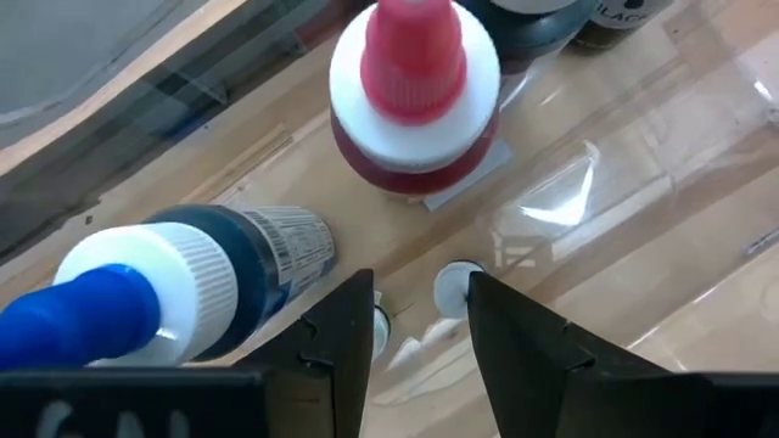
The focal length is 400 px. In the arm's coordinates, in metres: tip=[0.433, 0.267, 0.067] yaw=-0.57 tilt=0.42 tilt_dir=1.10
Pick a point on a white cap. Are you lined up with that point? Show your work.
White cap: at (453, 279)
Spot straight below the gripper: (423, 279)
Error right in the picture ≈ 0.011 m
Error up in the picture ≈ 0.000 m
Picture right, in the arm's axes = (cos(yaw), sin(yaw)) = (cos(-0.57), sin(-0.57)) = (0.842, -0.540)
Picture up, in the arm's axes = (-sin(yaw), cos(yaw)) = (0.540, 0.842)
Move = error right · picture right + error up · picture up = 0.011 · (0.842, -0.540) + 0.000 · (0.540, 0.842) = (0.009, -0.006) m
Goal = tip + move = (0.433, 0.267) + (0.009, -0.006) = (0.442, 0.261) m
Distance to move = √(0.009² + (-0.006)²) = 0.011 m
Lined up (within 0.02 m)? 0.011 < 0.02, so yes
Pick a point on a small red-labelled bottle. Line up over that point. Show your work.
Small red-labelled bottle: at (415, 67)
Spot straight below the gripper: (423, 279)
Error right in the picture ≈ -0.004 m
Error up in the picture ≈ 0.034 m
Picture right, in the arm's axes = (cos(yaw), sin(yaw)) = (cos(-0.57), sin(-0.57)) = (0.842, -0.540)
Picture up, in the arm's axes = (-sin(yaw), cos(yaw)) = (0.540, 0.842)
Move = error right · picture right + error up · picture up = -0.004 · (0.842, -0.540) + 0.034 · (0.540, 0.842) = (0.015, 0.031) m
Goal = tip + move = (0.433, 0.267) + (0.015, 0.031) = (0.448, 0.298) m
Distance to move = √(0.015² + 0.031²) = 0.034 m
Already lined up (within 0.02 m)? 0.034 ≥ 0.02, so no
